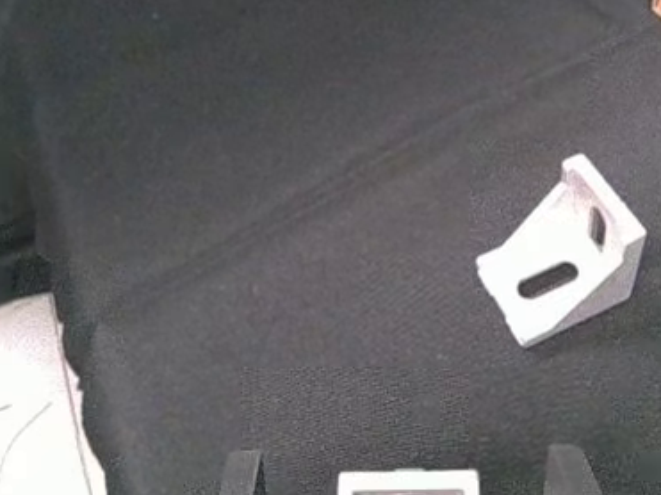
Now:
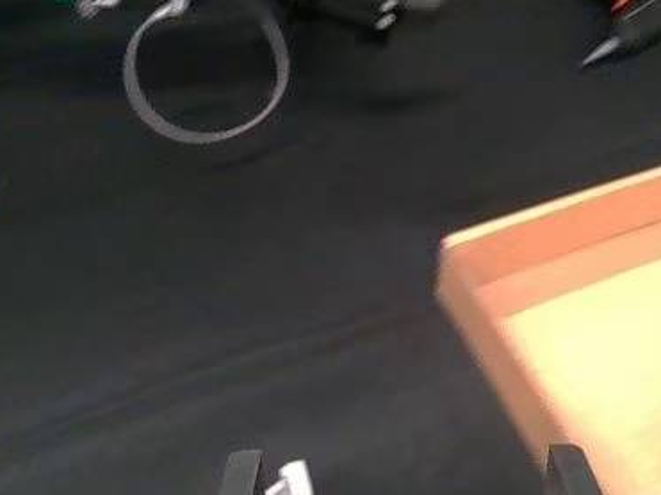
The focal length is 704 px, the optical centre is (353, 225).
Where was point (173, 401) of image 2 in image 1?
[396, 165]
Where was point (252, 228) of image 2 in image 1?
out of view
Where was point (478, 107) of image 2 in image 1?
out of view
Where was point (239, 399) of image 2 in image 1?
[466, 150]
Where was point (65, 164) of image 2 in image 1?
out of view
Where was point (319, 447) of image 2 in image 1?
hidden
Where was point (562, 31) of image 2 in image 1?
out of view
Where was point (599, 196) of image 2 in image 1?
out of view
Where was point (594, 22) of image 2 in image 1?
out of view
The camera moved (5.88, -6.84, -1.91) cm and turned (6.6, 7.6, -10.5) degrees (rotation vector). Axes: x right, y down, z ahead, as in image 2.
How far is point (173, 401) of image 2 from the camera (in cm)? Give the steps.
Match in image 1: (396, 165)
Lens distortion: small
Without the rotation = (396, 165) rotated by (-6.6, -7.6, 10.5) degrees = (306, 246)
Disparity in y = 246 - 401 = -155 px
Pixels from centre = 246 - 225 = 21 px
Depth = (focal length * move down - pixels from centre * move ahead) / disparity = (704 * (-6.84) - 21 * (-1.91)) / (-155) = (-4815.36 - (-40.11)) / (-155) = -4775.25 / (-155) = 30.8 cm
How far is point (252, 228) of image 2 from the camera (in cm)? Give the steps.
Match in image 1: out of view, so can't triangulate
Depth by eye ≈ 36.9 cm
